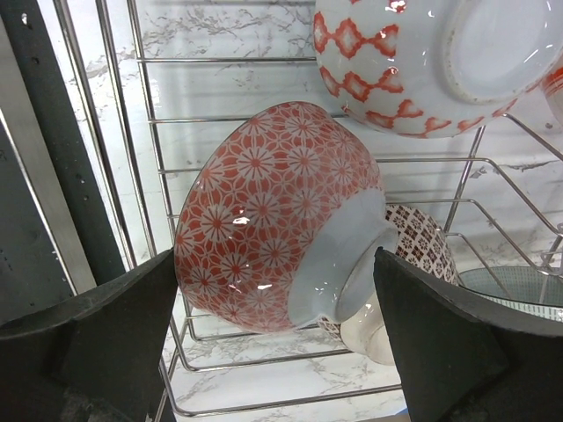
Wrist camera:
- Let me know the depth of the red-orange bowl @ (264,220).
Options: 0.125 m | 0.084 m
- 0.125 m
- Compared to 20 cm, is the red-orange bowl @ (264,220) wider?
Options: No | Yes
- No
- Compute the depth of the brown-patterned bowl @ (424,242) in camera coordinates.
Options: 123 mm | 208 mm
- 208 mm
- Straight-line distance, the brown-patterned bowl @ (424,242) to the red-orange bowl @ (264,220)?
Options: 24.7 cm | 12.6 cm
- 12.6 cm
